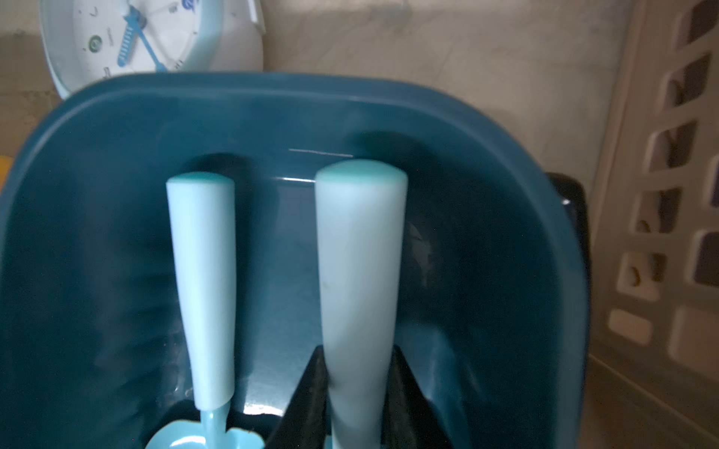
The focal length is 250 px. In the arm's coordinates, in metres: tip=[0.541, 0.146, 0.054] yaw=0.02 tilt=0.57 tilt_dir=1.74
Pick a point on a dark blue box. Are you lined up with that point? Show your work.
Dark blue box: pixel (117, 116)
Where the gripper would land: (357, 366)
Error right in the picture: about -0.071 m
Error up in the picture: about 0.078 m
Picture right, in the arm's axes = (cos(yaw), sin(yaw)) = (cos(0.02), sin(0.02)) = (1.000, 0.020)
Picture up, in the arm's axes = (-sin(yaw), cos(yaw)) = (-0.020, 1.000)
Move = error right * picture right + error up * picture up = -0.071 * (1.000, 0.020) + 0.078 * (-0.020, 1.000) = (-0.073, 0.077) m
Target = tip + move = (0.541, 0.146) + (-0.073, 0.077) = (0.468, 0.223) m
Length of the move = sqrt((-0.073)^2 + 0.077^2) = 0.106 m
Lined up (within 0.02 m)? 0.106 >= 0.02, so no
